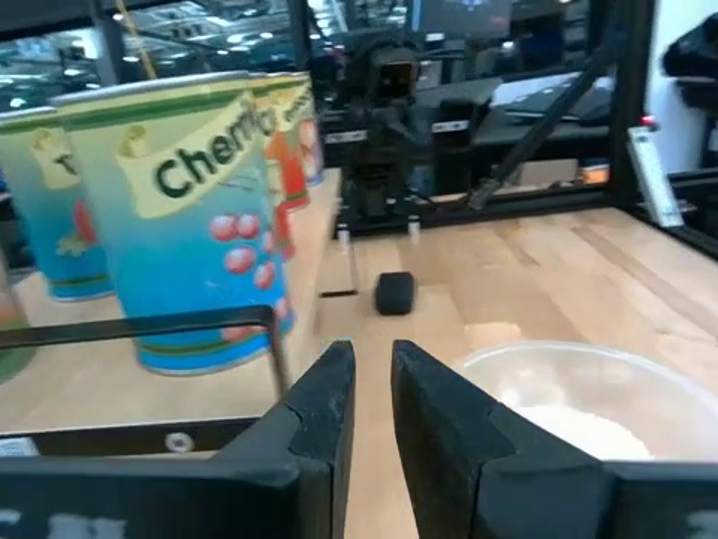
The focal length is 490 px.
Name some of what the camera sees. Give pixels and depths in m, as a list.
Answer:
- thin black frame rod (66, 333): 0.136 m

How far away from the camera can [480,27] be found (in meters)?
1.147

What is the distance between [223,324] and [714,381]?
381mm

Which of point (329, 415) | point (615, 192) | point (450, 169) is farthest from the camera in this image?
point (450, 169)

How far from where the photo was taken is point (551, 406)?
337mm

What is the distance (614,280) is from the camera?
1.743ft

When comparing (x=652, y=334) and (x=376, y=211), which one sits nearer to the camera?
(x=652, y=334)

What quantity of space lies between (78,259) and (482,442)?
0.811 feet

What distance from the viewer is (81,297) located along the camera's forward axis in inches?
9.92

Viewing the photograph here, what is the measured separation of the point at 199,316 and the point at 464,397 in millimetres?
86

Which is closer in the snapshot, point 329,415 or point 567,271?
point 329,415

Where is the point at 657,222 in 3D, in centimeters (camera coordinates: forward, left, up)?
(66.6, -39.3, 6.2)

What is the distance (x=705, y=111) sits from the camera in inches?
127.09

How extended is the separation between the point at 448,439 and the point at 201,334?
0.119m

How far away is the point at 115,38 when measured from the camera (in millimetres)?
3066

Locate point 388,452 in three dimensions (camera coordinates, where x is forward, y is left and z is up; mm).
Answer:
(328, -19, -124)

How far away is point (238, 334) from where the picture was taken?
17.2 cm

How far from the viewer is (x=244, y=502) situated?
3.5cm
